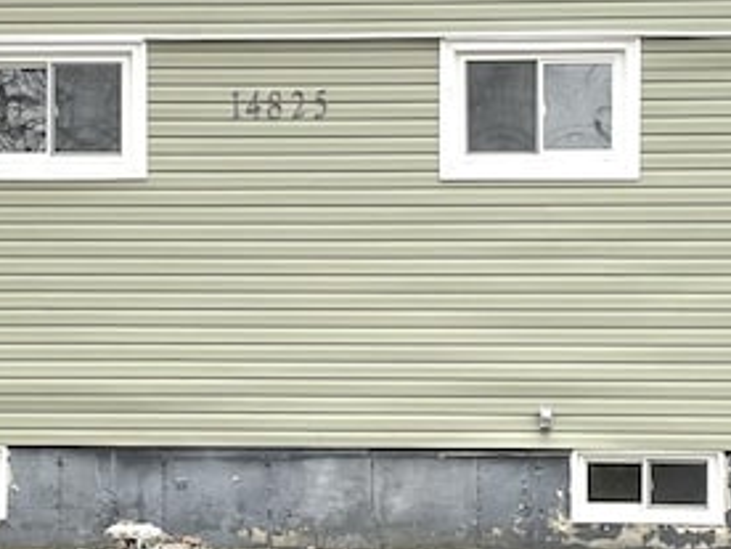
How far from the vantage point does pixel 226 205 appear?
952cm

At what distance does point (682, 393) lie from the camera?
31.4 feet

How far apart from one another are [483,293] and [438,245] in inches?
16.5

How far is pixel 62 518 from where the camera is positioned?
9.36 metres

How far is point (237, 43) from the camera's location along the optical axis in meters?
9.58

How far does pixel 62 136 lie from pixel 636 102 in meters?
3.69

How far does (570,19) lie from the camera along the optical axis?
9.70 m

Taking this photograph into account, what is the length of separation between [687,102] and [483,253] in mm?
1595

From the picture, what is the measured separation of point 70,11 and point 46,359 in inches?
88.7

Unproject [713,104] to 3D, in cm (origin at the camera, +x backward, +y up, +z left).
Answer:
(-969, 106, -219)

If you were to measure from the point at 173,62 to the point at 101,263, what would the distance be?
54.2 inches

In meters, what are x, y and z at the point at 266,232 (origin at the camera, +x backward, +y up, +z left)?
(-9.53, 0.27, 0.64)

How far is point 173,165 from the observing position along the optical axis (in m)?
9.50

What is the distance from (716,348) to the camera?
378 inches

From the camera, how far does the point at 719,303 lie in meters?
9.62

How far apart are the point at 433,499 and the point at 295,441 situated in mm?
952

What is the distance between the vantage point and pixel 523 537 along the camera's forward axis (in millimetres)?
9498

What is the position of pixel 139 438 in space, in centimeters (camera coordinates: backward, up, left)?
(-940, -105, 145)
